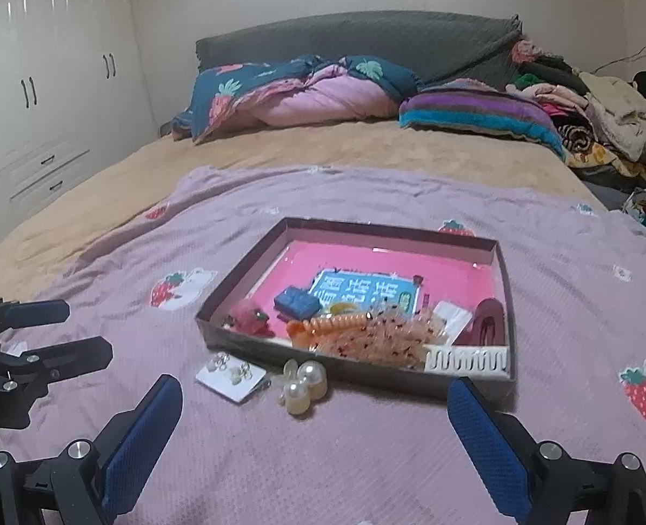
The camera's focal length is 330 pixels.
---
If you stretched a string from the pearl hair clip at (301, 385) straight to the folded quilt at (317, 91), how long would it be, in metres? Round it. 1.30
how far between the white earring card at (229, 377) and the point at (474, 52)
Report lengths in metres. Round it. 2.10
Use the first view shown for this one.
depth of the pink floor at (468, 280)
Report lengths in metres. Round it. 0.39
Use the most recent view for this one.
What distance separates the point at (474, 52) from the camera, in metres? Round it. 1.54
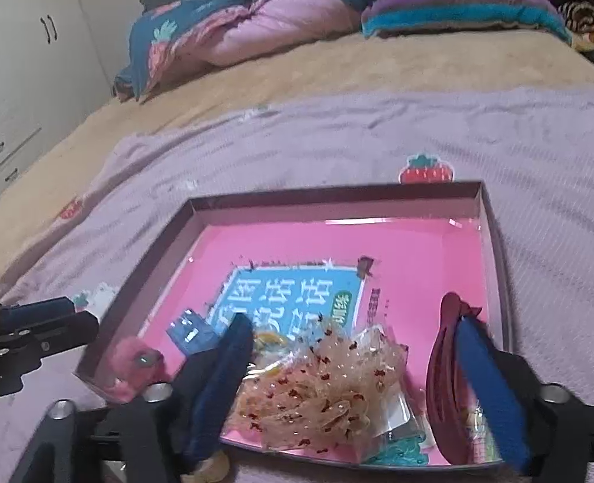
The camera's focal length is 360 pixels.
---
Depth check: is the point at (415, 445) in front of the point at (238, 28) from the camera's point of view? yep
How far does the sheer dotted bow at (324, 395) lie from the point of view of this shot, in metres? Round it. 0.18
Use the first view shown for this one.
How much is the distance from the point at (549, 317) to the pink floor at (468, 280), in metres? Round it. 0.11
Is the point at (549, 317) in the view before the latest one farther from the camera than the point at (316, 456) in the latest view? yep
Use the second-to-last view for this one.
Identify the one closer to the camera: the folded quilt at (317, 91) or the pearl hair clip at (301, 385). pearl hair clip
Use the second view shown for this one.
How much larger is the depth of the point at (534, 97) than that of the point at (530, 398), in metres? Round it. 0.36
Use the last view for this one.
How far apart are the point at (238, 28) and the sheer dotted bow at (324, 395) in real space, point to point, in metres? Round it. 1.24
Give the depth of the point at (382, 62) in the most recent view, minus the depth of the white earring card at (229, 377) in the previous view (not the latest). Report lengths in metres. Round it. 0.45
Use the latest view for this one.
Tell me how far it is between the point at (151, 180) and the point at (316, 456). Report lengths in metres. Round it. 0.49
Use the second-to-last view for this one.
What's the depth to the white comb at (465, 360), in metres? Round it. 0.24
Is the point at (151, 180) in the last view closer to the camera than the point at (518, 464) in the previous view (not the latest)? nope
